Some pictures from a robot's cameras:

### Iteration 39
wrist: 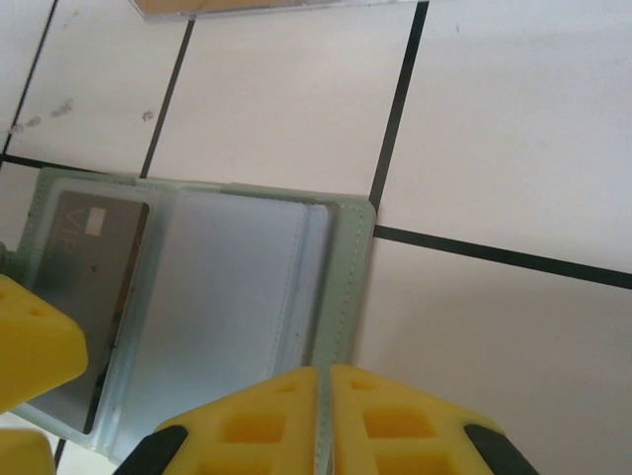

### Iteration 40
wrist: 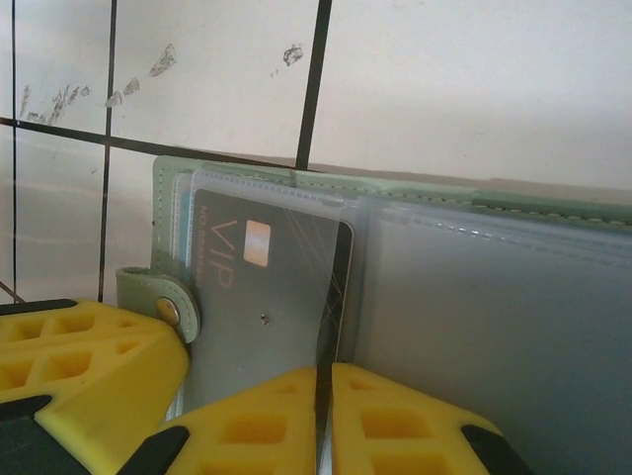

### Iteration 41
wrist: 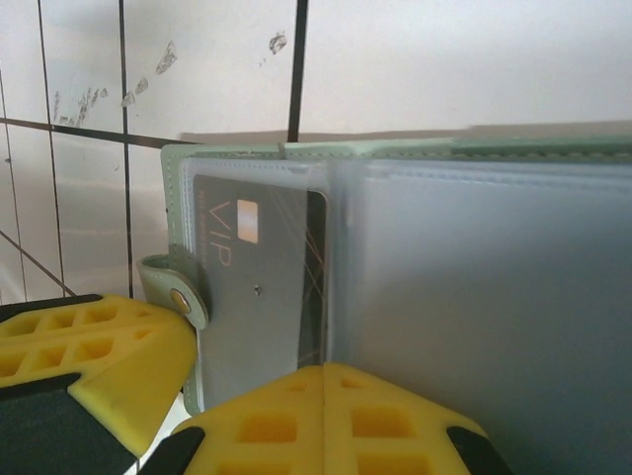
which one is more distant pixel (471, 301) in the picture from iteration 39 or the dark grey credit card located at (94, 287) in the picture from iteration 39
That's the dark grey credit card located at (94, 287) in the picture from iteration 39.

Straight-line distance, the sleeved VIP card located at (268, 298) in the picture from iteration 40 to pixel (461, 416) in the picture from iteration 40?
Around 2.1 inches, point to point.

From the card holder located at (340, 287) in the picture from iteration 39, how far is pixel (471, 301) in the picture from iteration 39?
It comes to 1.5 inches.

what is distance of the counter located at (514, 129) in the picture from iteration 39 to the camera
4.4 inches.

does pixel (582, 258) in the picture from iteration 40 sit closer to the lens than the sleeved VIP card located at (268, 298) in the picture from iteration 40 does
yes

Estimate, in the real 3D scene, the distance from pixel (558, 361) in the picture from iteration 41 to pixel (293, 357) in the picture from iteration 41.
Estimated: 2.4 inches.

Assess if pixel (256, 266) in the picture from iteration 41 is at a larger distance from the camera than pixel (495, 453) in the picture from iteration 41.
yes

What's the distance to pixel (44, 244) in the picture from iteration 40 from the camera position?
Its depth is about 7.9 inches.

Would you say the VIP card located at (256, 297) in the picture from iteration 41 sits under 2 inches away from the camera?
no

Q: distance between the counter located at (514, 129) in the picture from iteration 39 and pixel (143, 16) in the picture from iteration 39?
About 6.6 inches.

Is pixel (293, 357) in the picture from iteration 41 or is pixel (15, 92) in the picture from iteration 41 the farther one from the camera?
Pixel (15, 92) in the picture from iteration 41 is deeper.

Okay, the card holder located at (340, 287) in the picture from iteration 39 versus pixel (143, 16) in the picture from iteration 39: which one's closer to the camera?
the card holder located at (340, 287) in the picture from iteration 39

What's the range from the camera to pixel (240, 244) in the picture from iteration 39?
The depth is 5.2 inches.

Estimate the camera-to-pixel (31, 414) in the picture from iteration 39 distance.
6.0 inches or so.

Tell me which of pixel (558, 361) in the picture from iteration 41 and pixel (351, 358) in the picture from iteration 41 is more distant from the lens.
Pixel (351, 358) in the picture from iteration 41, I'd say.

